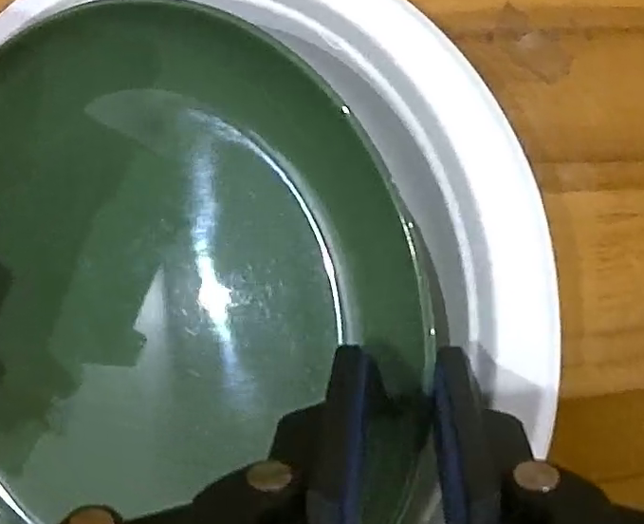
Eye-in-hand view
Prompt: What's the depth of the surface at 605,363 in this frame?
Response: 13.1 cm.

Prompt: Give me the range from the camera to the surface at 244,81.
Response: 13.9 cm.

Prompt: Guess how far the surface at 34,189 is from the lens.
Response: 15.8 cm.

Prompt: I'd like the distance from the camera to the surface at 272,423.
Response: 14.3 cm.

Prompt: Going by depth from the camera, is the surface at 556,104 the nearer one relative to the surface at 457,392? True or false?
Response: False.

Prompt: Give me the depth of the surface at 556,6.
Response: 14.1 cm.

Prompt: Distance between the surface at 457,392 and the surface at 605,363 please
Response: 5.4 cm.

